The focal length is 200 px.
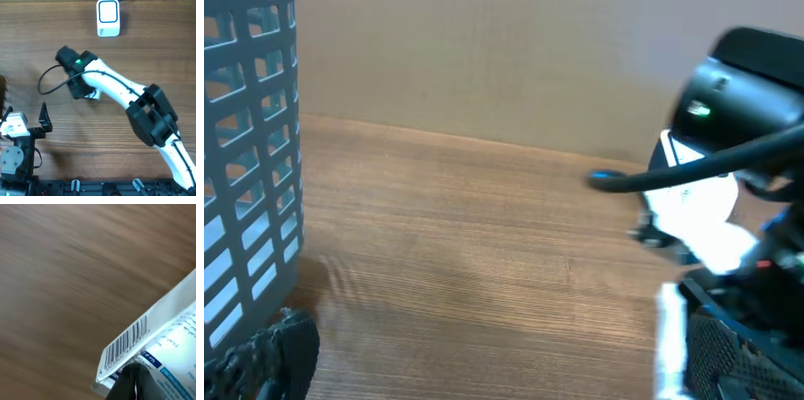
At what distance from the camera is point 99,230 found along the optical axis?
9.1cm

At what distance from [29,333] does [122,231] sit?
0.073 metres

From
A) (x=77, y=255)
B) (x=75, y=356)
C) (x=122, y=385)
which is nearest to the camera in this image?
(x=122, y=385)

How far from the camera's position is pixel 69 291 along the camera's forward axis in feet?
0.342

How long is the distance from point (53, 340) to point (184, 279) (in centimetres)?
7.6

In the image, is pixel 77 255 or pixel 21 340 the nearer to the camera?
pixel 77 255

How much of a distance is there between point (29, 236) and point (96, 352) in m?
0.066

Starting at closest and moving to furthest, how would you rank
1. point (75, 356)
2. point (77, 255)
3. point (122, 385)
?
point (122, 385)
point (77, 255)
point (75, 356)

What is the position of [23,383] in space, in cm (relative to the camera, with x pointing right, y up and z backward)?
(-4.4, -4.9, -13.3)

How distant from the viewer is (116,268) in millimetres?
95

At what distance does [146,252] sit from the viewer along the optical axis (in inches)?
3.50

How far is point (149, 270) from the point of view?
91 millimetres

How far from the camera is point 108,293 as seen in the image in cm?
10.0

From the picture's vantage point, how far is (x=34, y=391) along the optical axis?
0.133 metres

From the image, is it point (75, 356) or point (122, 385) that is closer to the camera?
point (122, 385)

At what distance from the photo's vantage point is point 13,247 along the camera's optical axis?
10.3 cm

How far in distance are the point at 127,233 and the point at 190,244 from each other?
0.093 ft

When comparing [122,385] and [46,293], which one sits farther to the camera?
[46,293]

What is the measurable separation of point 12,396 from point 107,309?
8.7 cm

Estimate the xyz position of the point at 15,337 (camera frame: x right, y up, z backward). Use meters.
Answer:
(-0.044, -0.019, -0.121)

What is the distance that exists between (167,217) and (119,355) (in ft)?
0.220

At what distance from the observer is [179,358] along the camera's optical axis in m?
0.092

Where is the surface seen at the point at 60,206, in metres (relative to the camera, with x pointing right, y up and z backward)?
(-0.016, 0.041, -0.091)
